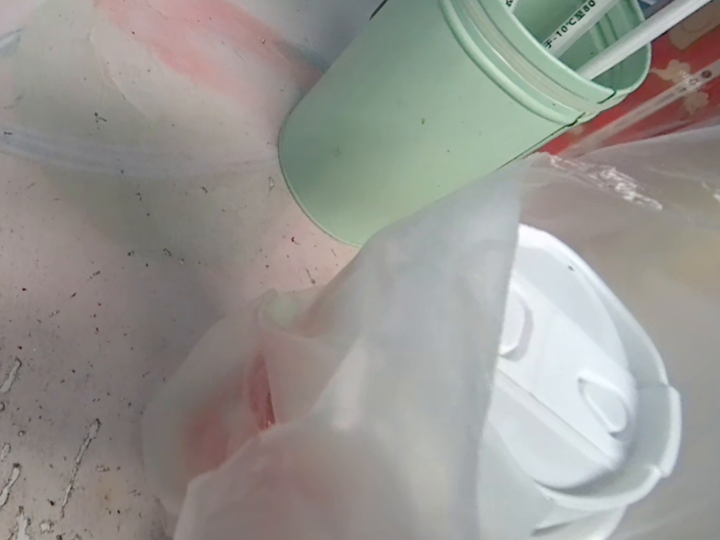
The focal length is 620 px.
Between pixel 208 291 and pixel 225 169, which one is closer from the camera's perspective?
pixel 208 291

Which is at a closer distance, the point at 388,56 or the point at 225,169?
the point at 388,56

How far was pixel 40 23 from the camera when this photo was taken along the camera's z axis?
0.317 metres

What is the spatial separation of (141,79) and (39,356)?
171mm

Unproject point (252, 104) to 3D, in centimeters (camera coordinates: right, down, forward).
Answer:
(-7.1, -10.0, 39.6)

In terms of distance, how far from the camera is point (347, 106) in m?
0.339

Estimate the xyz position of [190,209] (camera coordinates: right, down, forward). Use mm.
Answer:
(-97, -32, 341)

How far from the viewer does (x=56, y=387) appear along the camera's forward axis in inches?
10.32

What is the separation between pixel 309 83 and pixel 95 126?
0.536ft

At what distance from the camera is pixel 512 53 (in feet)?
0.922

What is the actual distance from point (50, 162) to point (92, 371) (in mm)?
107

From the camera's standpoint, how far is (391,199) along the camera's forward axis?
1.177 feet

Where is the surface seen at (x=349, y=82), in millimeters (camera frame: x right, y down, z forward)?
(-9, -93, 339)

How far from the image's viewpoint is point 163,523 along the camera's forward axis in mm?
275

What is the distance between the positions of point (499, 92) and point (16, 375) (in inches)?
9.59

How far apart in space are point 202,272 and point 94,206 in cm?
6.9

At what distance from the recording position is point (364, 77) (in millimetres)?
329

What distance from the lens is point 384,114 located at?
0.325 metres

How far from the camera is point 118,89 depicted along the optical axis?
0.336m

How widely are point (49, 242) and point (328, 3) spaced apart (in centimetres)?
28.8
